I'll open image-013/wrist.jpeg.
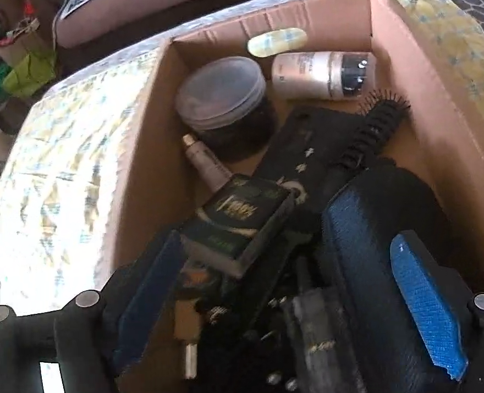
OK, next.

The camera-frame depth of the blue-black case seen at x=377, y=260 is 15.3 cm.
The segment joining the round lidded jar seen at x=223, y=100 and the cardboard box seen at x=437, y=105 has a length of 17.5 cm.
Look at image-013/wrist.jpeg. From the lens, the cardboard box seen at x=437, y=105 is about 18.7 cm away.
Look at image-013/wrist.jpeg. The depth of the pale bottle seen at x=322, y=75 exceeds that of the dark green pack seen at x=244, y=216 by 5.9 cm.
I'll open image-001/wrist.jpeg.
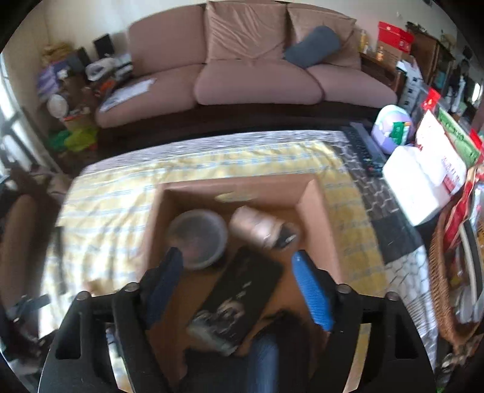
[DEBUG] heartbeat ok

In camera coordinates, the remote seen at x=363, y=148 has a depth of 37.7 cm.
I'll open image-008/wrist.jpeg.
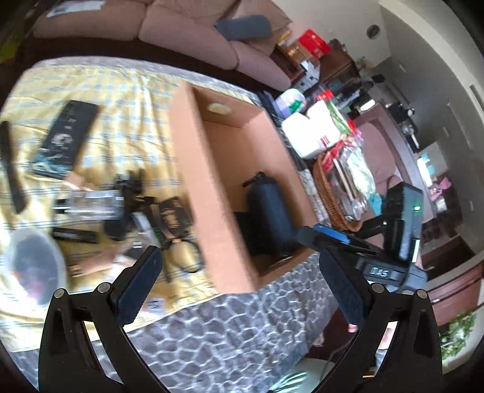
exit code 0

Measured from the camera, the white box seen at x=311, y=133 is 65.1 cm away.
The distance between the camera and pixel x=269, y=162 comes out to 45.2 cm.
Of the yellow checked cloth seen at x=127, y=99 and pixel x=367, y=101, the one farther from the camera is pixel x=367, y=101.
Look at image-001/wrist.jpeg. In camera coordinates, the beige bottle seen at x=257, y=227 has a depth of 25.9 cm.
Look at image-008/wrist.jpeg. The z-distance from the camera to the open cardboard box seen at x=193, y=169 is 29.1 cm.
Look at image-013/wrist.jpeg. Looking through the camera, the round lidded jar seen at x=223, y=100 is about 28.4 cm away.
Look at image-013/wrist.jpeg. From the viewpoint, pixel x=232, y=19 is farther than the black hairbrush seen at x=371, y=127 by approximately 4.4 cm.
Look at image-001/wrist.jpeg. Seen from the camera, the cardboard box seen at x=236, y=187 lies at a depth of 26.2 cm.
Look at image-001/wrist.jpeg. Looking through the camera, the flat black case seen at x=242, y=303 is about 23.0 cm away.
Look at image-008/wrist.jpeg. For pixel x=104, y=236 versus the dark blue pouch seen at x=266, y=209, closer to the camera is pixel x=104, y=236.
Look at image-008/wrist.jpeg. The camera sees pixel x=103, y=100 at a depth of 26.0 cm.
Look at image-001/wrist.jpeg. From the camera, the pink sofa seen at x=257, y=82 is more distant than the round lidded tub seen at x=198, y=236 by 49.5 cm.
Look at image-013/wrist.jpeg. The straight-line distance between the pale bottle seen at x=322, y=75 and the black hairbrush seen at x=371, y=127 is 6.8 cm.
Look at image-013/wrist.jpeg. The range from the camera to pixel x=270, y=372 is 18.0 cm.
